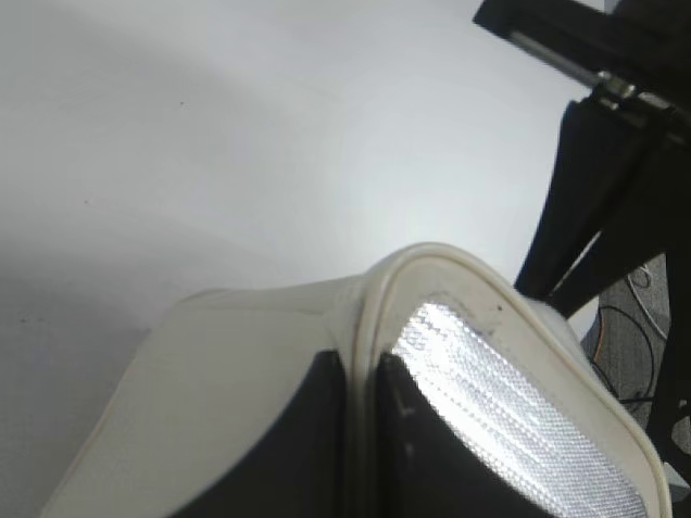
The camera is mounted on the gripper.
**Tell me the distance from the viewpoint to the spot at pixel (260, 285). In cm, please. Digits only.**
28.5

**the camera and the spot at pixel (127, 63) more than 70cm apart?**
no

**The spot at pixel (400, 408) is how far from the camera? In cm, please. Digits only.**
9.1

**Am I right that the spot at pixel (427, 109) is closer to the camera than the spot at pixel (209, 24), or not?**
no

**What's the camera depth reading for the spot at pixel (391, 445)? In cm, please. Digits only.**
8.2

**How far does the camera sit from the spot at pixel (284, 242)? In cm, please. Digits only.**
29.8

